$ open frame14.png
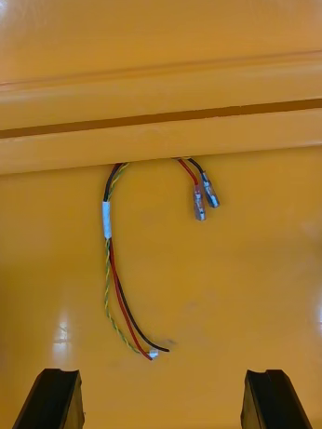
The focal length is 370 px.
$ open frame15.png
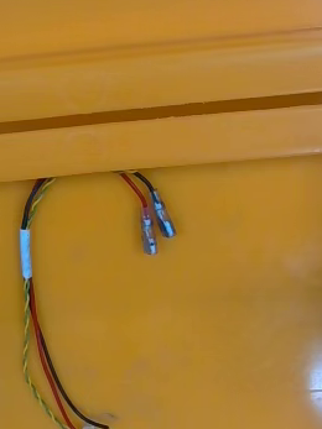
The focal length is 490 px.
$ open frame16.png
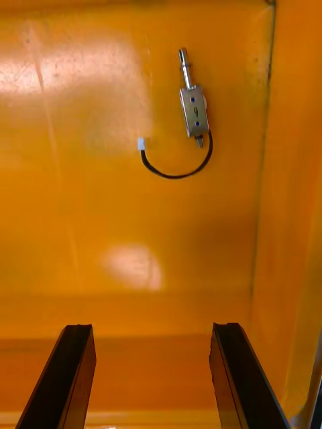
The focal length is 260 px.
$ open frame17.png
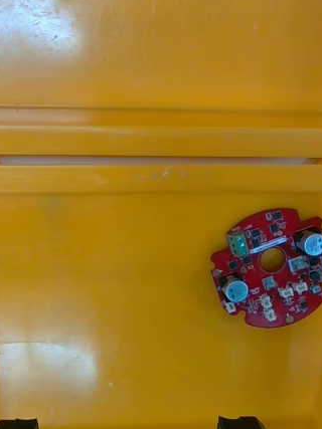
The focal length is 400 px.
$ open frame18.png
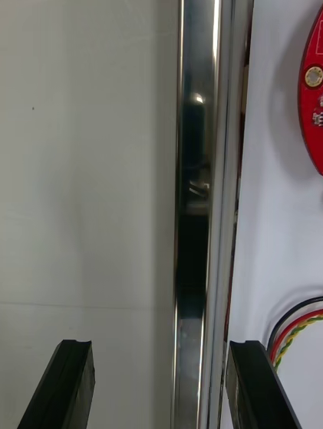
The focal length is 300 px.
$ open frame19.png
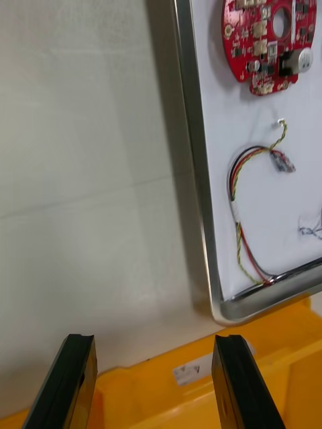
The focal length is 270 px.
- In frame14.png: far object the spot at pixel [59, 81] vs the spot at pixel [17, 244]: the spot at pixel [17, 244]
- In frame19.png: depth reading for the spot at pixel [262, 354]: 10.9 inches
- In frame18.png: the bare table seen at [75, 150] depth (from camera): 4.8 inches
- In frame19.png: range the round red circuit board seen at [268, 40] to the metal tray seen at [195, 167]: 4.1 inches
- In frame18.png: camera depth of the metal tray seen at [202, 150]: 3.5 inches
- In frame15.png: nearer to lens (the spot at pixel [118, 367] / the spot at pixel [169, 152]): the spot at pixel [169, 152]
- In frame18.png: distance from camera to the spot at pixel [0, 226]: 5.4 inches
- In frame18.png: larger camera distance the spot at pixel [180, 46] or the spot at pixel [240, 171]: the spot at pixel [240, 171]
